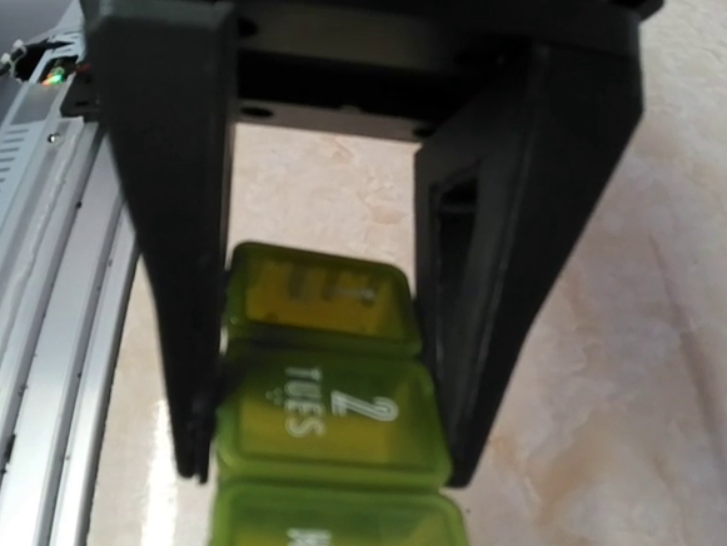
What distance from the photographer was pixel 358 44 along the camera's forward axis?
0.098 metres

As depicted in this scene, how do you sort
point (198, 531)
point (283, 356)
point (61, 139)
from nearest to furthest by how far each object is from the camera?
1. point (283, 356)
2. point (198, 531)
3. point (61, 139)

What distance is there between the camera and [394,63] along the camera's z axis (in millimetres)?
106

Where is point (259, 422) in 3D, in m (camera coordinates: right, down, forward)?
(-0.017, 0.024, 0.100)

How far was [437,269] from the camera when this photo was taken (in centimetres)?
13.3

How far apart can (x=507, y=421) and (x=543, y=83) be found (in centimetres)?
21.6

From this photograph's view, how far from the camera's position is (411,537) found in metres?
0.091

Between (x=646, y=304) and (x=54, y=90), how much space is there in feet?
1.452

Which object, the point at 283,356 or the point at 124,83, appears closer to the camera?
the point at 124,83

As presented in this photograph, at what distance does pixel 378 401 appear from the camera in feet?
0.362

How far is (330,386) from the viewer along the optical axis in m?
0.110

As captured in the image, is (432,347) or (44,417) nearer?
(432,347)

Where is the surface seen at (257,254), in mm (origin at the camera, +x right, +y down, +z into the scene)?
(-22, -4, 131)

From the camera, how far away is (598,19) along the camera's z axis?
9.2 centimetres

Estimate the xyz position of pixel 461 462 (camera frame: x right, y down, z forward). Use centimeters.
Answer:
(1.7, 3.3, 10.9)

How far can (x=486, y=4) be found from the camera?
89 millimetres

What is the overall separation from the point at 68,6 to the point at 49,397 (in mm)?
441

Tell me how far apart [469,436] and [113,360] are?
241 millimetres

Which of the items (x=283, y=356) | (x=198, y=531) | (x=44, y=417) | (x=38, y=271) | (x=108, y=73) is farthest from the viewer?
(x=38, y=271)

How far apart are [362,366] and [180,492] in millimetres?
179

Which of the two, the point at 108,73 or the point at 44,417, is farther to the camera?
the point at 44,417

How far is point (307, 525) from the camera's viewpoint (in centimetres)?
8.8
